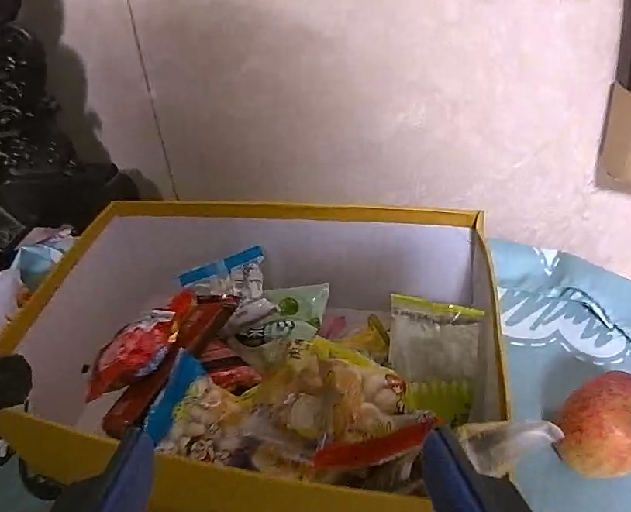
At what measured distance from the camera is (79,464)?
0.25 m

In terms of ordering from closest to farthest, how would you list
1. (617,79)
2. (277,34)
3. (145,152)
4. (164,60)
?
1. (617,79)
2. (277,34)
3. (164,60)
4. (145,152)

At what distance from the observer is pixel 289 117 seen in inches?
18.81

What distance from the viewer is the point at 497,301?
0.899 ft

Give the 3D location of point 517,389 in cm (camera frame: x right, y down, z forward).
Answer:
(16.9, 10.6, 36.1)

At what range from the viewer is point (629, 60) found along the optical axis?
31.2 centimetres

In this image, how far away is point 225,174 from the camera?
0.54 meters

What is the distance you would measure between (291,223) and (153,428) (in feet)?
0.67

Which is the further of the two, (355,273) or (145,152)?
(145,152)

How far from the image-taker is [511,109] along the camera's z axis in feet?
1.34

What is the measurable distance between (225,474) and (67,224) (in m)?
0.45

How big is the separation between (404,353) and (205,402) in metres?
0.12

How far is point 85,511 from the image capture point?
73 millimetres

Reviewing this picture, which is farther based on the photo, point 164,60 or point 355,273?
point 164,60

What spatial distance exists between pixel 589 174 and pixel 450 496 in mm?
434

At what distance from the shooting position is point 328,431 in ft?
0.76

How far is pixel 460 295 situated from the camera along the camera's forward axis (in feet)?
1.31

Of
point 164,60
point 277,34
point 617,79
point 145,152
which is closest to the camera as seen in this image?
point 617,79

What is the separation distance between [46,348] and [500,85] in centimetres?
44.9

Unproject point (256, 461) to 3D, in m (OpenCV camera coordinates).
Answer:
(-0.034, 0.118, 0.256)

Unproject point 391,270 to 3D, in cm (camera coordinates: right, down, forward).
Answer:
(6.4, 1.2, 39.6)

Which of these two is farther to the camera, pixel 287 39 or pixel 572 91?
pixel 287 39

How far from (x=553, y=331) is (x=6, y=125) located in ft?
2.07
